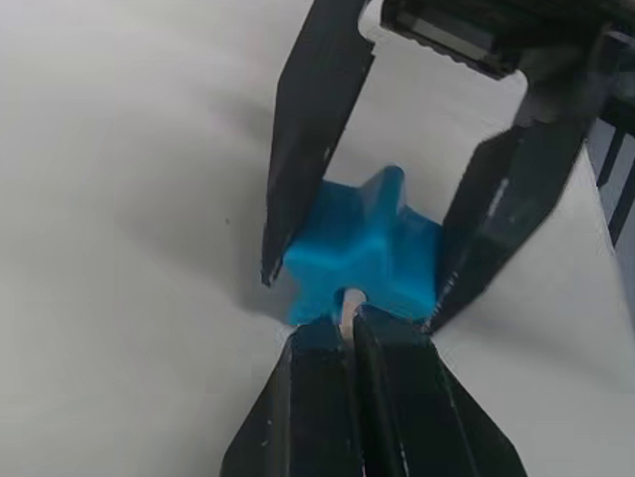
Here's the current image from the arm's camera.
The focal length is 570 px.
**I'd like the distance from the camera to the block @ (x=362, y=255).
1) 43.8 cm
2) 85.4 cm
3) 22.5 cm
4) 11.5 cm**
4) 11.5 cm

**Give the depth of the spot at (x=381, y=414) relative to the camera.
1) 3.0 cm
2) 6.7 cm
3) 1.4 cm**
2) 6.7 cm

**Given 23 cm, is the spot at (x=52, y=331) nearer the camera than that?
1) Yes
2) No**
1) Yes

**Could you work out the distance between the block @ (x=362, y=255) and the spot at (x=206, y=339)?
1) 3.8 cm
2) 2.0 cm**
1) 3.8 cm

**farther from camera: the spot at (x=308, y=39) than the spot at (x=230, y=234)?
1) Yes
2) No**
2) No

